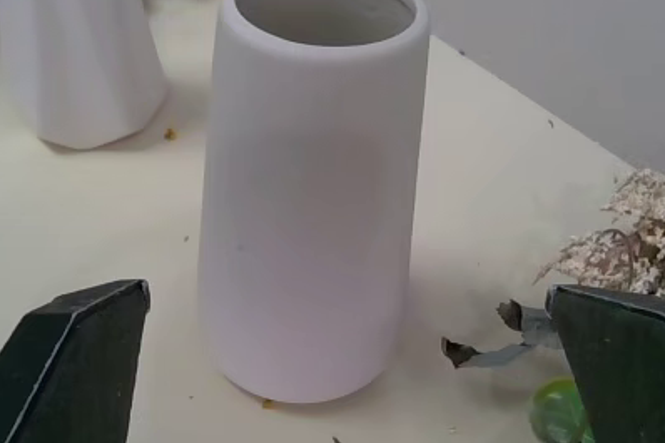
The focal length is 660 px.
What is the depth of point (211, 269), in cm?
22.2
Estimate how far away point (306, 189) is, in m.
0.183
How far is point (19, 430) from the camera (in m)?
0.061
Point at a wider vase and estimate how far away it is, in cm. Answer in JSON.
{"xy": [308, 188], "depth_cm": 18.3}
